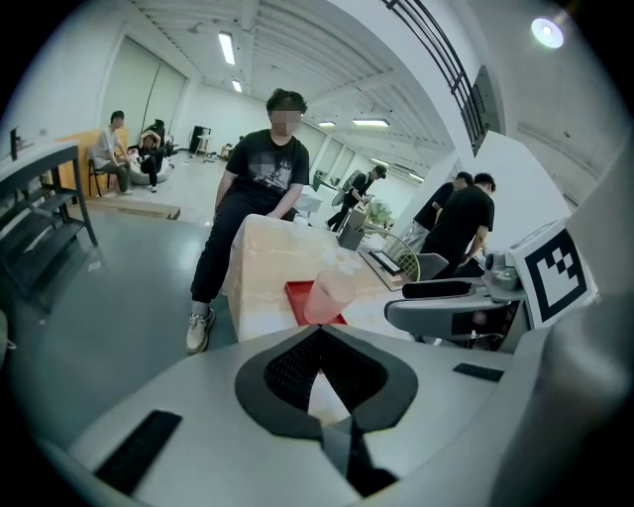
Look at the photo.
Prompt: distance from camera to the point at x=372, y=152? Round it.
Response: 486 cm

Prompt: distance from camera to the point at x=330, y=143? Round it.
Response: 516 cm

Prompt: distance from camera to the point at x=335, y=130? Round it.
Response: 476 cm

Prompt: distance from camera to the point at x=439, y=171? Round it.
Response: 192 cm

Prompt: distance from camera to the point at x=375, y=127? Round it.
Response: 340 cm

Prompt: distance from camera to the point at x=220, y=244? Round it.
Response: 65 cm

